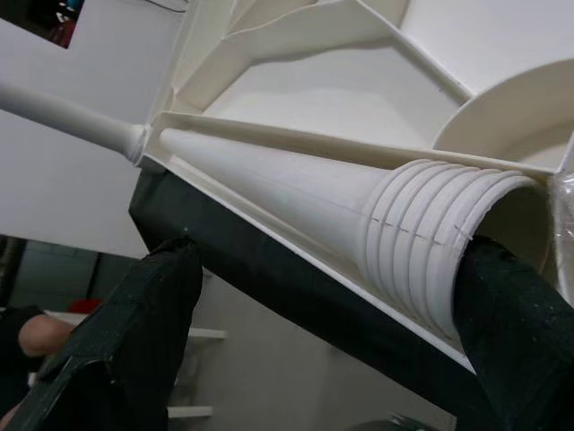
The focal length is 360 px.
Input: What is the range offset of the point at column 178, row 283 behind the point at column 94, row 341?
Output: ~0.02 m
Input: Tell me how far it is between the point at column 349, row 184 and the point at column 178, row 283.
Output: ~0.06 m
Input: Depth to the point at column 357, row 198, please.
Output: ~0.10 m
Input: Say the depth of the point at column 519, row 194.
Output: ~0.09 m
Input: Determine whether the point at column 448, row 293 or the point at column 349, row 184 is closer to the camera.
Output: the point at column 448, row 293
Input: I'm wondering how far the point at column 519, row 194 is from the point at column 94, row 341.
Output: ~0.10 m
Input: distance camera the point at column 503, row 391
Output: ~0.07 m
